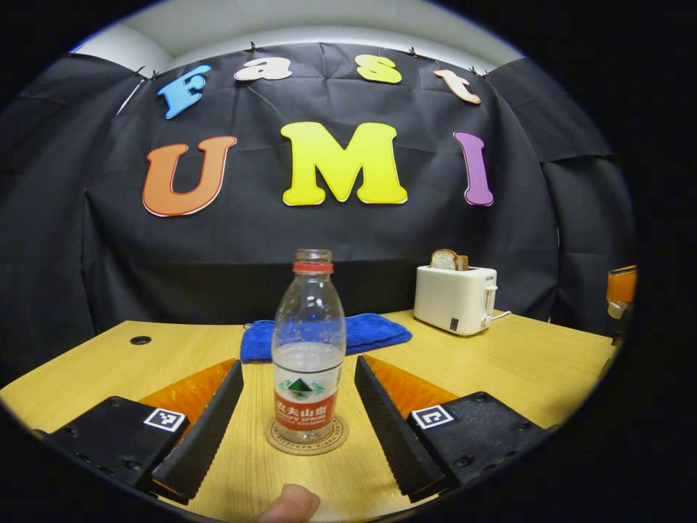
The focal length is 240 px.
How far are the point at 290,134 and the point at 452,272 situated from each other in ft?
1.860

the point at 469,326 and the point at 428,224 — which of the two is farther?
the point at 428,224

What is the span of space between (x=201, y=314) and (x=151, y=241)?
26.4 cm

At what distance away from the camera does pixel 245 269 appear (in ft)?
1.666

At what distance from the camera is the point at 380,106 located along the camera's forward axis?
61.6 cm

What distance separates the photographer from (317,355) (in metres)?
0.151

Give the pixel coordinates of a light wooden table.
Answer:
[521, 363]

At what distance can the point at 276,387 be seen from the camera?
0.517ft

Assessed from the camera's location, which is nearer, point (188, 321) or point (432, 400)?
point (432, 400)

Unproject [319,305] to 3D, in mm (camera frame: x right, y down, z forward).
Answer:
(-19, 35, 159)

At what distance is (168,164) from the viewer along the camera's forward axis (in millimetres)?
463

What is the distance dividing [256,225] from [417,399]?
52.3 centimetres

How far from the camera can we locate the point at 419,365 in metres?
0.334

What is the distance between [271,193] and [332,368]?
502 millimetres

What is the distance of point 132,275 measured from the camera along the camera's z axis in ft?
1.413

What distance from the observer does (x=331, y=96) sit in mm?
574

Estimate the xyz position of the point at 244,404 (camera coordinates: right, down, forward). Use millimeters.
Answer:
(-119, 204, 216)
